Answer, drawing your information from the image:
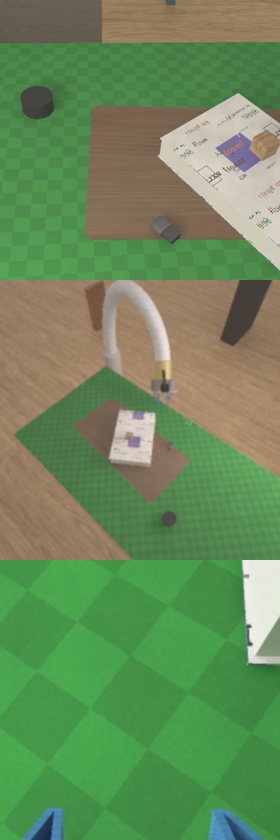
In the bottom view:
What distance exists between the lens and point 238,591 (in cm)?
13.9

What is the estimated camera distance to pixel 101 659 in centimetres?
13.2

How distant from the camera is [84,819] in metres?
0.119

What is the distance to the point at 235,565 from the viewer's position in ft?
0.465

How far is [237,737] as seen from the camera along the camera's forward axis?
0.414ft

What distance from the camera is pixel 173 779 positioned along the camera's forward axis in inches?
4.82

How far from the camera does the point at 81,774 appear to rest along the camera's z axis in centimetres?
12.2

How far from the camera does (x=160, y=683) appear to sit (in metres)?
0.130
